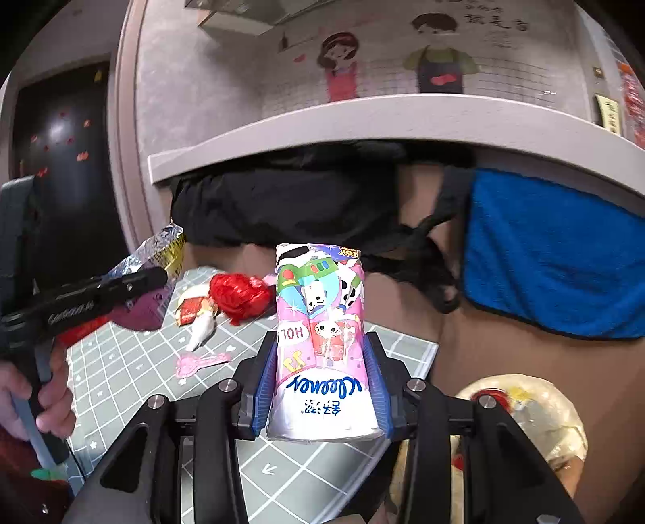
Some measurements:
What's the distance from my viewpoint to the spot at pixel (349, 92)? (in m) around 0.761 m
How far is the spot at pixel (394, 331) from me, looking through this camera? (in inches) around 14.6 in
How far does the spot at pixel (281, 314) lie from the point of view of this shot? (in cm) around 11.0 cm
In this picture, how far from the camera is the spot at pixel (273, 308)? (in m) around 0.465 m
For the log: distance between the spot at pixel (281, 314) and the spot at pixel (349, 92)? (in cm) around 97.3 cm
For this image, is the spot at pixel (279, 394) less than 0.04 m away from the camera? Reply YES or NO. NO
